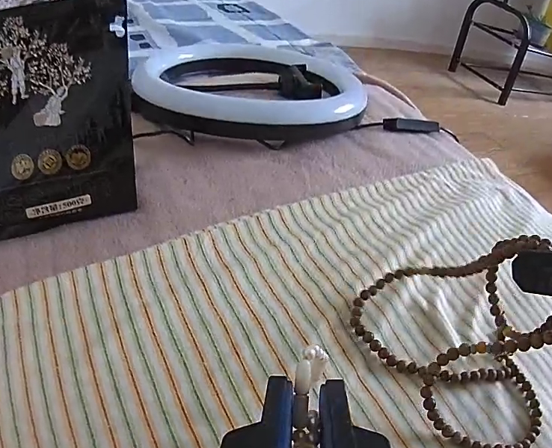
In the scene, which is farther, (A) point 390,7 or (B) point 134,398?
(A) point 390,7

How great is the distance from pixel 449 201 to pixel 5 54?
35.6 centimetres

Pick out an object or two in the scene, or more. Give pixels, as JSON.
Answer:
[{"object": "wooden bead strand", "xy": [451, 357]}]

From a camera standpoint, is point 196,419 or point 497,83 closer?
point 196,419

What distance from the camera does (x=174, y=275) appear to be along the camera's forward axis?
0.275m

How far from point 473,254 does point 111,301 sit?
25.6 centimetres

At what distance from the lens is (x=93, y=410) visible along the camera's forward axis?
7.85 inches

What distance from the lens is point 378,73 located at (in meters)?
1.627

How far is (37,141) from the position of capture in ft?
0.883

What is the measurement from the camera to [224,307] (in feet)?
0.852

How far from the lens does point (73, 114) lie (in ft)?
0.892

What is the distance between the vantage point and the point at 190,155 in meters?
0.389

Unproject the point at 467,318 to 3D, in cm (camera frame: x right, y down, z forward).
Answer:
(12.4, 6.0, 27.7)

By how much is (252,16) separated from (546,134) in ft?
3.994

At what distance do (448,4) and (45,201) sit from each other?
211.4 cm

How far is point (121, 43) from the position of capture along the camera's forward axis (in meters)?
0.270

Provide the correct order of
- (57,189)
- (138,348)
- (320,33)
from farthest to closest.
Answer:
(320,33)
(57,189)
(138,348)

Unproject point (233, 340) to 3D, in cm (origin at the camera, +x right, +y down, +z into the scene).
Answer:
(-2.3, 6.2, 24.2)
